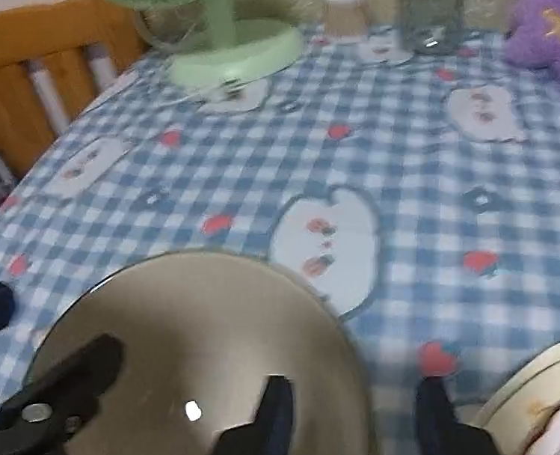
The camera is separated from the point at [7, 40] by 699 mm.
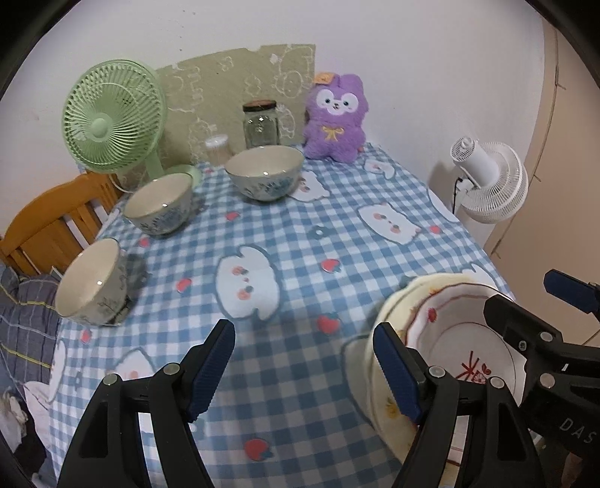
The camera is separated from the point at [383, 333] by 103 mm.
